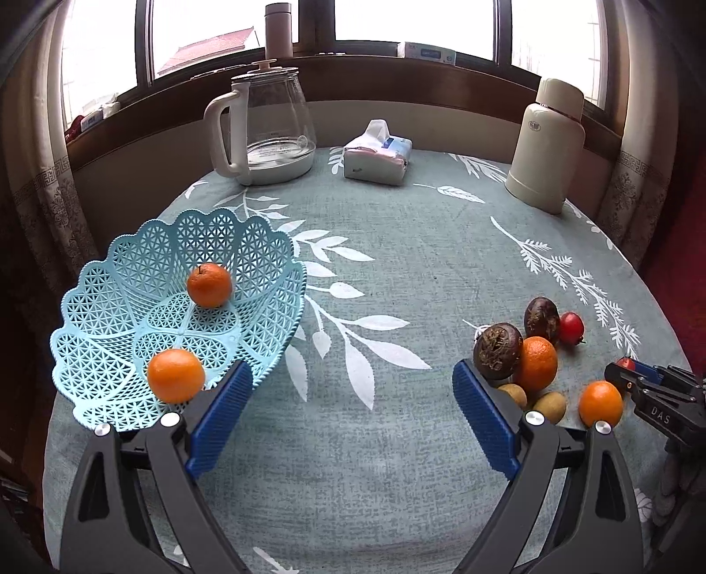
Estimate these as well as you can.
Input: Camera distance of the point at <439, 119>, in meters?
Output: 0.54 m.
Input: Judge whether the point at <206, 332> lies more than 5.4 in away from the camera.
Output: Yes.
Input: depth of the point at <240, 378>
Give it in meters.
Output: 0.10 m.
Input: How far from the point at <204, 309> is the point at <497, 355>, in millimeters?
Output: 233 mm.
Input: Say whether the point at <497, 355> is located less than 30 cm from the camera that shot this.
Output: Yes.
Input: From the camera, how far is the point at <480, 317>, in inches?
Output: 8 in.
